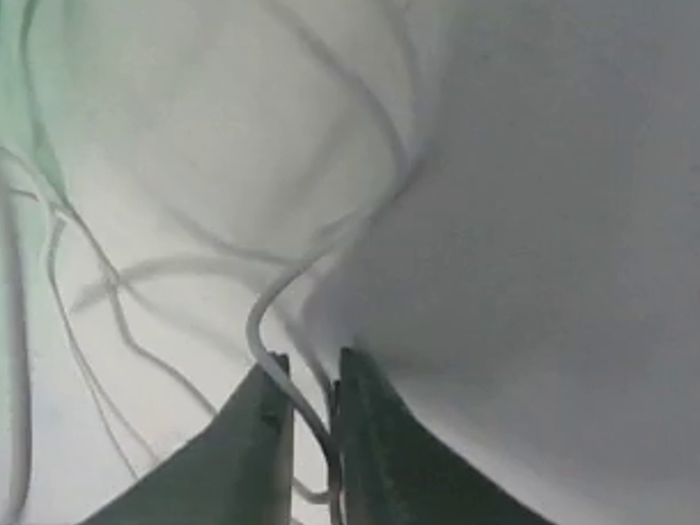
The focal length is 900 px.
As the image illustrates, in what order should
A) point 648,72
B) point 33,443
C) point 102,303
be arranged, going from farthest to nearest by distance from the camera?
point 33,443 > point 102,303 > point 648,72

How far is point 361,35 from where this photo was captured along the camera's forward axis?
10.9 centimetres

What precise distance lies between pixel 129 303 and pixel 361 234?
77 mm

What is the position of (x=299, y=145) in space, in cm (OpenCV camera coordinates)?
(-0.7, -1.7, 12.8)

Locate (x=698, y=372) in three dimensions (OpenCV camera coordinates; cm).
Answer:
(4.2, 1.3, 10.9)

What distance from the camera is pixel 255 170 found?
0.137 metres

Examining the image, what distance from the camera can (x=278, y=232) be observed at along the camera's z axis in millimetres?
143

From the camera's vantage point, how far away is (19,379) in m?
0.259

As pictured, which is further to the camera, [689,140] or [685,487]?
[685,487]

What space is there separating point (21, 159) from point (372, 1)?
0.102 m

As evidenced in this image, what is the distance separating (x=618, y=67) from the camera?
9.2cm

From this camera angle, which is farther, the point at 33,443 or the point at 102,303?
the point at 33,443

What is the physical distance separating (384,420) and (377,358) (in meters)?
0.039

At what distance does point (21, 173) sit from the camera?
7.21 inches

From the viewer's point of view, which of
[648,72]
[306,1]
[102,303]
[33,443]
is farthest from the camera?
[33,443]

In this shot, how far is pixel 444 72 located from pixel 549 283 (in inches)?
1.20

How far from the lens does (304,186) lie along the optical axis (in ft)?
0.435

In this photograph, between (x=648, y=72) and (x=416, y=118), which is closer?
(x=648, y=72)

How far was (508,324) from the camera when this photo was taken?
4.88 inches

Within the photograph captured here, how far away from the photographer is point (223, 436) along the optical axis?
103 millimetres

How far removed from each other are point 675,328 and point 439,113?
0.125 ft

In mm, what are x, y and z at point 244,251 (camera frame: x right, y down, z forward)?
(-18, -2, 152)

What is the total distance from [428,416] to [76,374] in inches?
4.57
